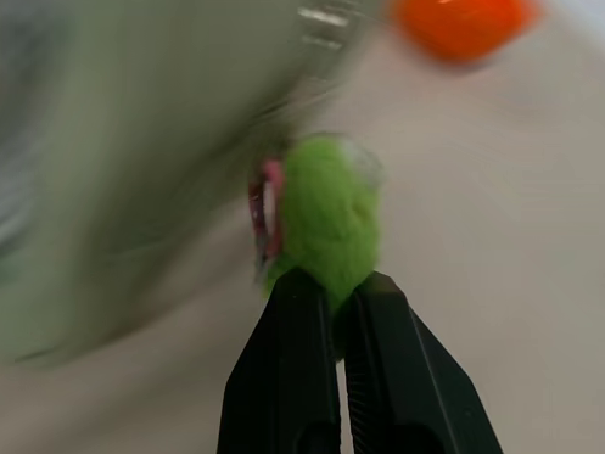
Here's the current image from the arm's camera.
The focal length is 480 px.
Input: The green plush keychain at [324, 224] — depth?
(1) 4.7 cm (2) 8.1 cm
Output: 2
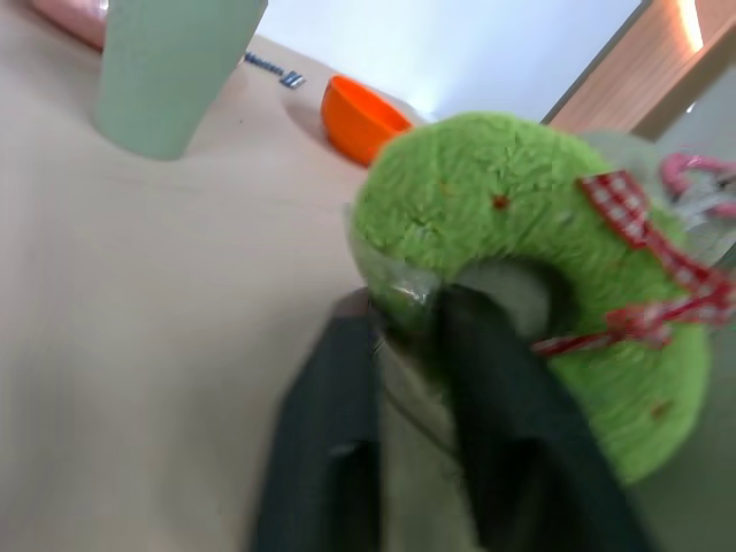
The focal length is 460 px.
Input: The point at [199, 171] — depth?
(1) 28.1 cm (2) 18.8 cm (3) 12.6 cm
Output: 1
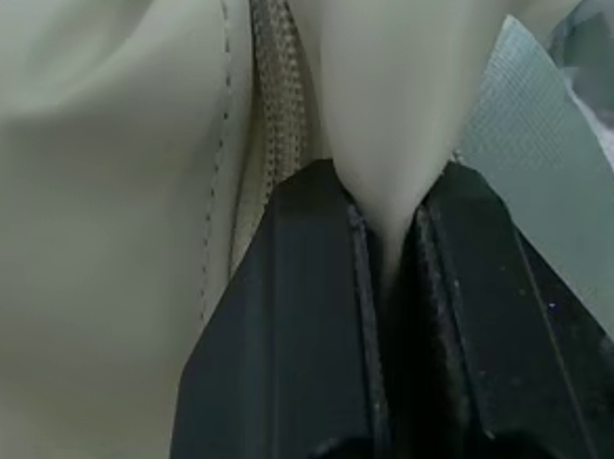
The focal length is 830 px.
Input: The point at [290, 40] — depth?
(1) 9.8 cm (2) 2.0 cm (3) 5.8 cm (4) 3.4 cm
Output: 1
